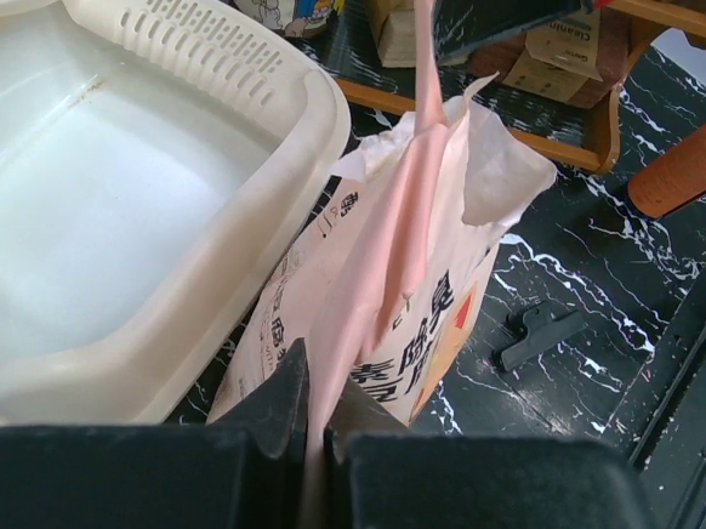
Does the litter box seen at (119, 198) lie closer than 20 inches to the tips of the claw? Write 1 for yes and 0 for no.
Answer: 1
